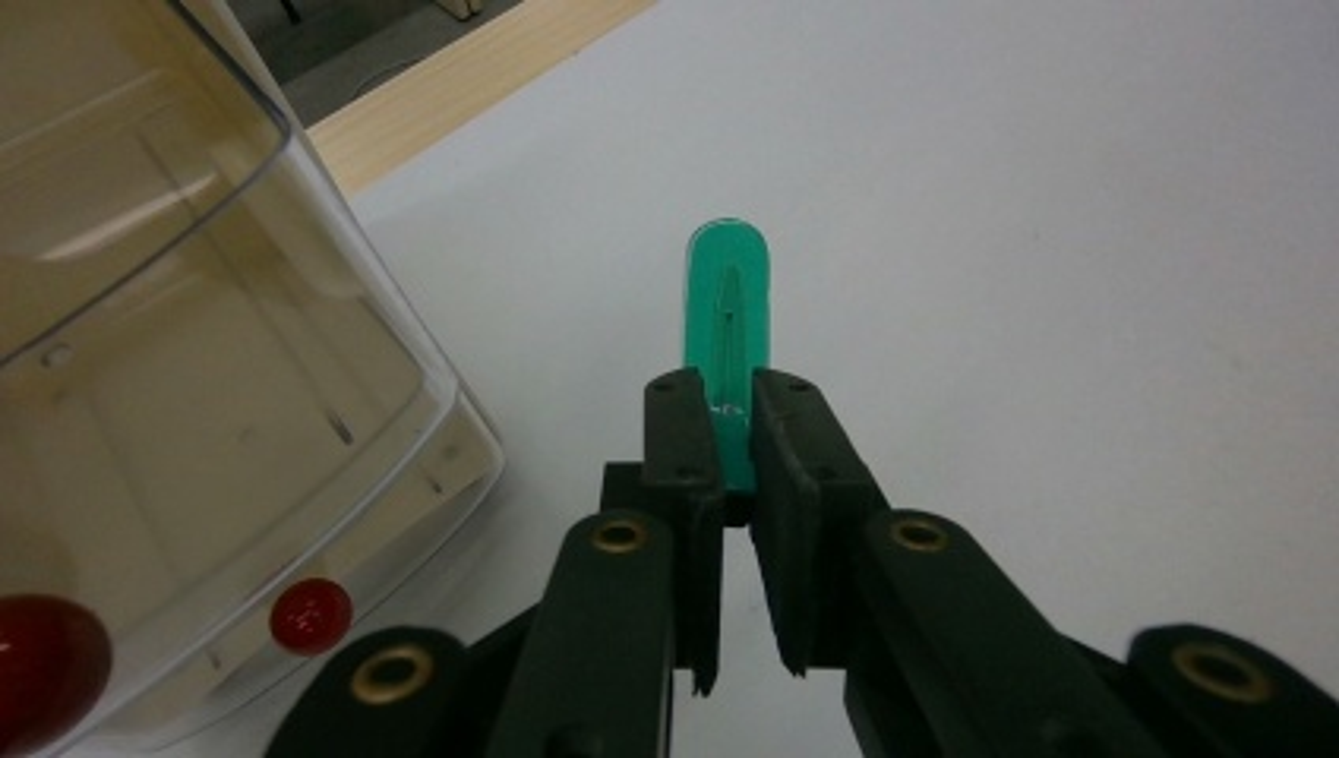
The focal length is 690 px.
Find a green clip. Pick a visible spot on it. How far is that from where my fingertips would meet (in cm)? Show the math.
Where the fingertips would meet: pixel (728, 424), depth ≈ 11.4 cm
Green clip: pixel (727, 247), depth ≈ 13.5 cm
Ahead = object depth - fingertip depth = 13.5 - 11.4 = 2.1 cm
Right of the fingertips ≈ 0.2 cm
Down from the fingertips ≈ -3.3 cm
Straight-line distance = √(ahead² + right² + down²) = √(2.1² + 0.2² + (-3.3)²) = 3.9 cm
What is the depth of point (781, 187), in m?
0.297
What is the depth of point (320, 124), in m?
0.388
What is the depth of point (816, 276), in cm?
27.0
